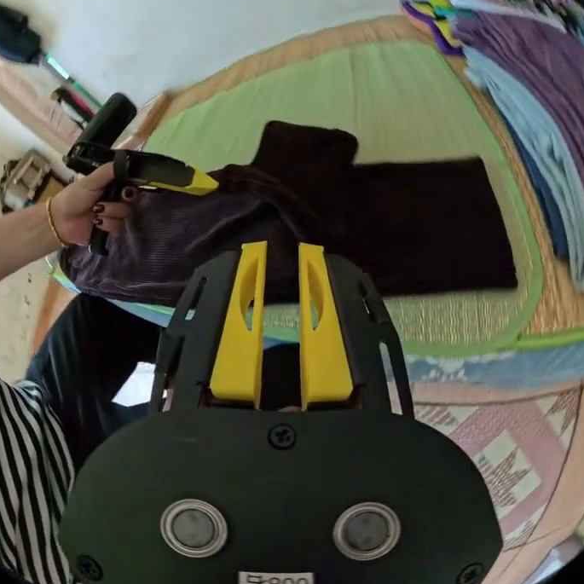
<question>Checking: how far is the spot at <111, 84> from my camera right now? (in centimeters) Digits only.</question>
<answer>77.5</answer>
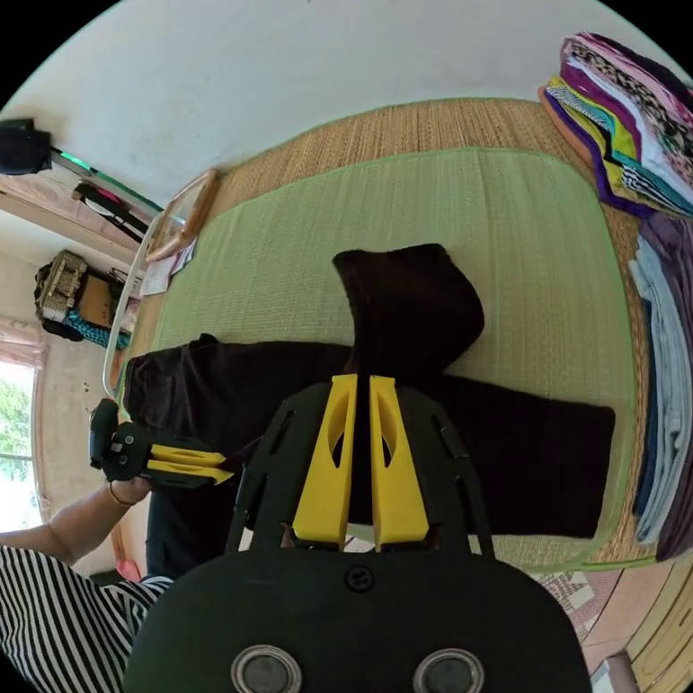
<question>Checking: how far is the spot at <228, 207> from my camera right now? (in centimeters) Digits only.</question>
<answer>79.2</answer>
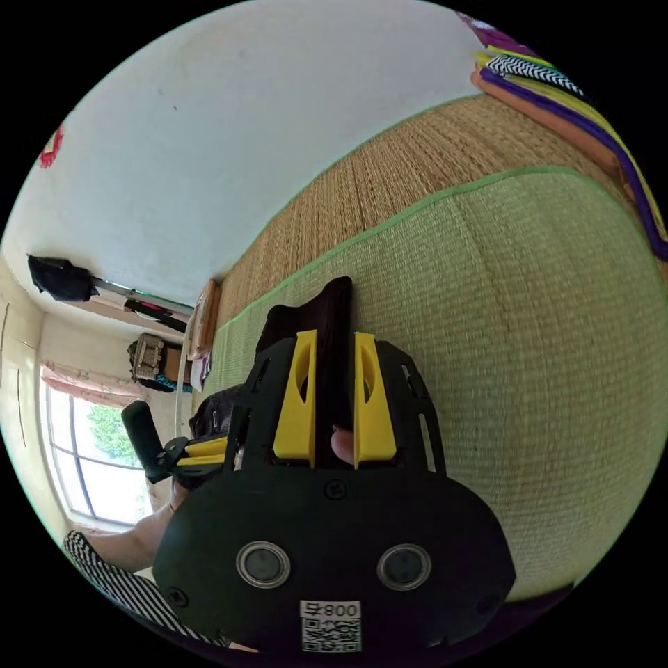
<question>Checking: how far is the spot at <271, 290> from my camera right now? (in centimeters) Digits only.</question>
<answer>43.1</answer>
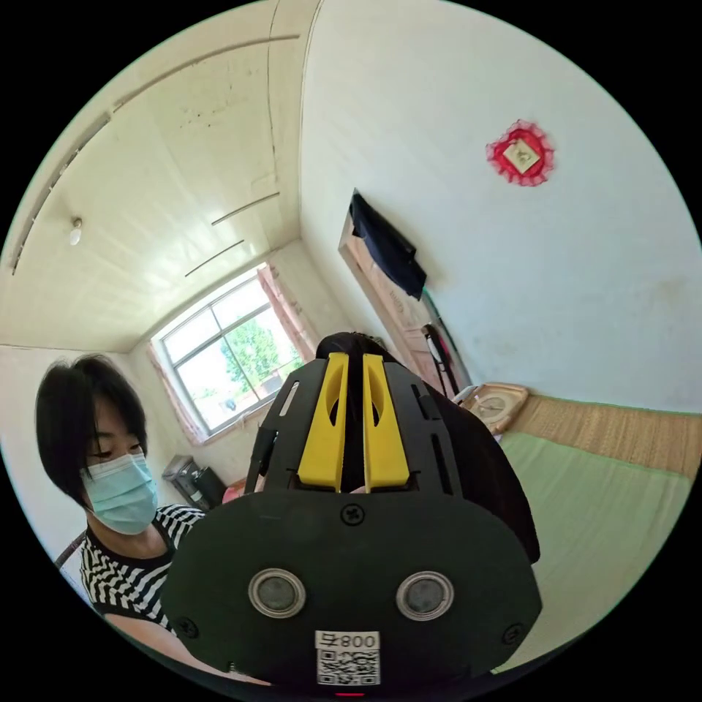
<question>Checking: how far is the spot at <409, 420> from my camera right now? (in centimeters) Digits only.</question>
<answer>7.7</answer>
